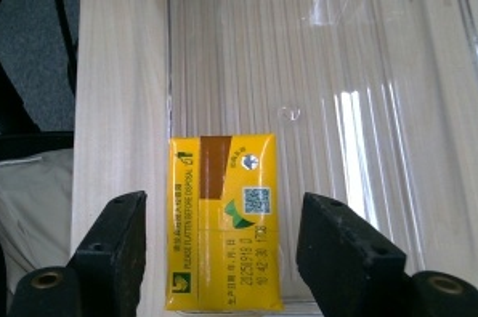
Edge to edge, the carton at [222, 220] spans 4 centimeters.
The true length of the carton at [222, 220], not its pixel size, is 6 centimeters.
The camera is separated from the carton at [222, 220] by 12 centimeters.
